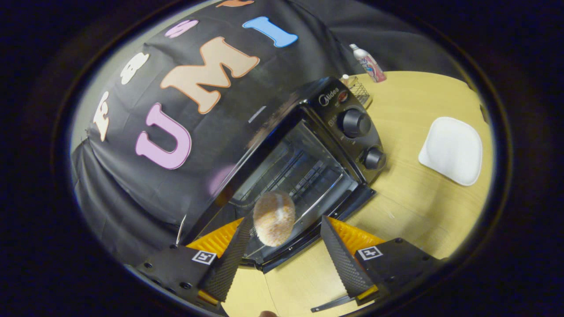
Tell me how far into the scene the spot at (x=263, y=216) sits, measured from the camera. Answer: About 5.8 inches
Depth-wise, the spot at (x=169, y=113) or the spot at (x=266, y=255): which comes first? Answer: The spot at (x=266, y=255)
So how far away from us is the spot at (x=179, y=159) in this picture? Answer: About 20.8 inches
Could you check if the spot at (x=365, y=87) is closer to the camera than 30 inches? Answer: Yes
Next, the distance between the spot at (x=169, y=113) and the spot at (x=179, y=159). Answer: About 9.6 inches
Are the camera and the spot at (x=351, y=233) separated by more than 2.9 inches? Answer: Yes
